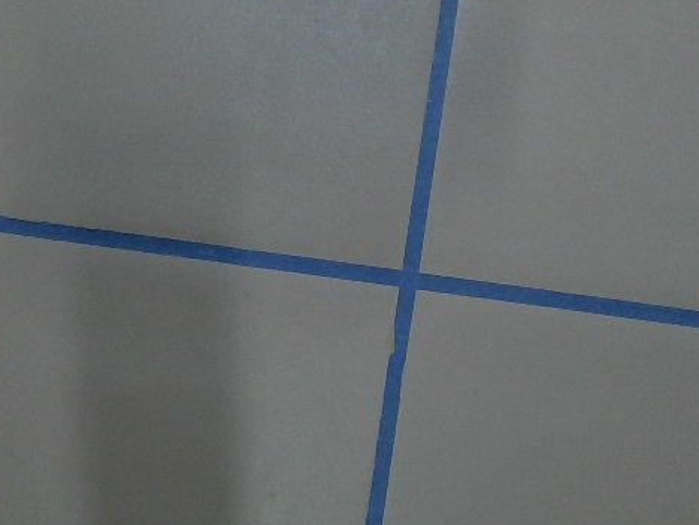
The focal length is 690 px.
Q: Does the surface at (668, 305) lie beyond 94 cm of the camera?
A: No
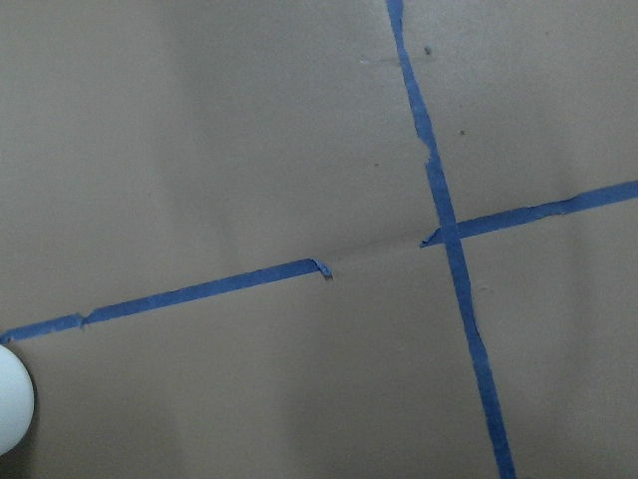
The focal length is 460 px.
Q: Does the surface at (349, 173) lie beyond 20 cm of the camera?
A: Yes
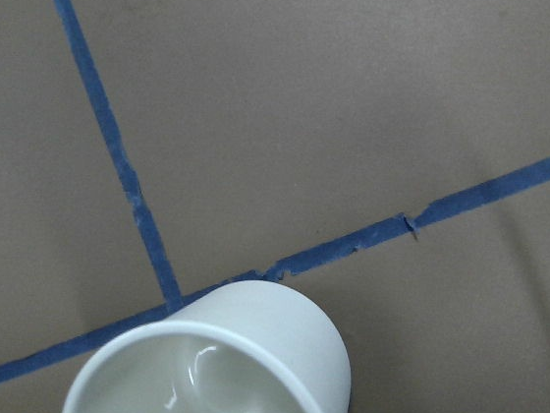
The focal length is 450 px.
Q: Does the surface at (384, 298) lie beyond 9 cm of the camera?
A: Yes
